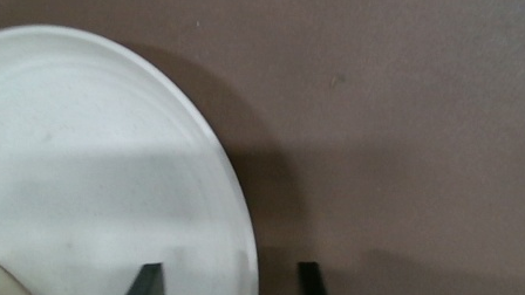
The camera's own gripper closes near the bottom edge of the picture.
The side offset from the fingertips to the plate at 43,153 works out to 0.090 m left.
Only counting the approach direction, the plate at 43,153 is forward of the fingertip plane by 0.053 m.
